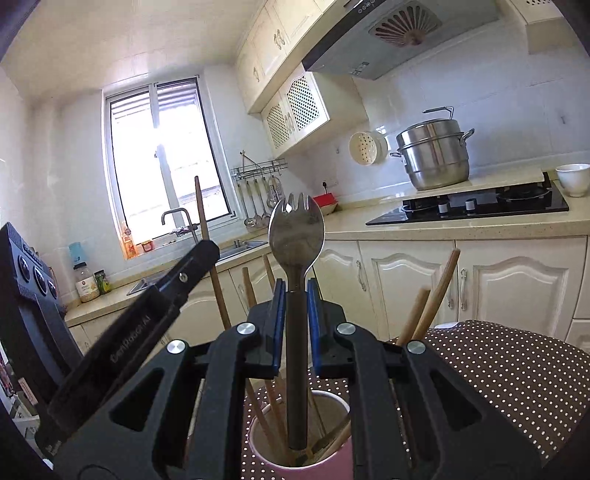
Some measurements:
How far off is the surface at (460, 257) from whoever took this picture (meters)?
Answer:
~0.50 metres.
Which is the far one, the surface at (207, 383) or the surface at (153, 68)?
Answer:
The surface at (153, 68).
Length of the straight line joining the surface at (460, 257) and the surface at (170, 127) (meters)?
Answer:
~2.00 metres.
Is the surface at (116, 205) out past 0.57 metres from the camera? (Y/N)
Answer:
Y.
